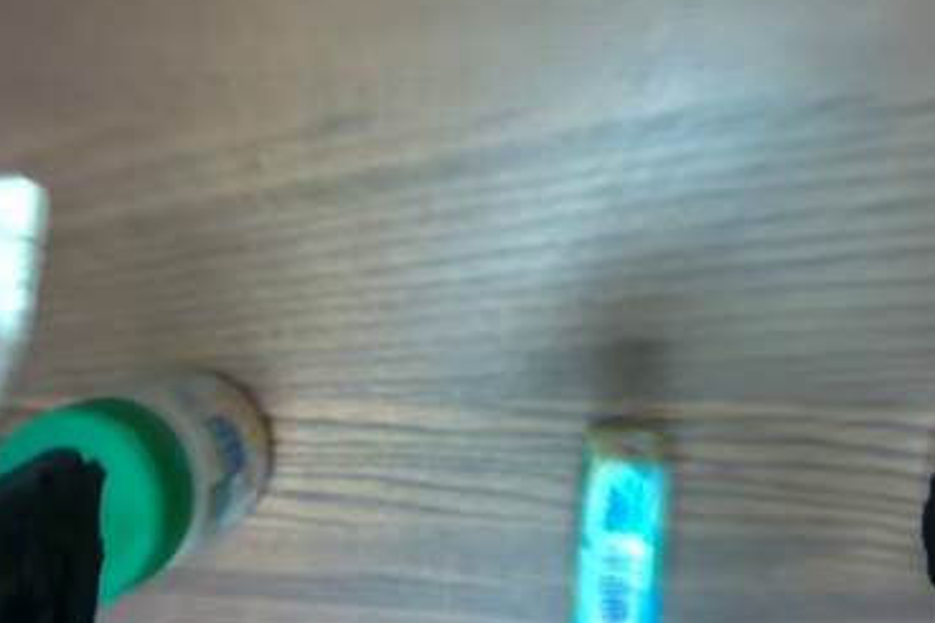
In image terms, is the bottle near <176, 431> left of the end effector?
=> yes
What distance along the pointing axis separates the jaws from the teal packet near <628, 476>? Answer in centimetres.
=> about 13.9cm
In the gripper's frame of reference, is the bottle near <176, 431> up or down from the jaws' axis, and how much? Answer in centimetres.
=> down by 12.2cm
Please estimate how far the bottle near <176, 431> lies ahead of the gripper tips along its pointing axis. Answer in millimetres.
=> about 153mm
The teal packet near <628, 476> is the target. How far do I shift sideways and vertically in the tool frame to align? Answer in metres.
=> right by 0.031m, down by 0.128m
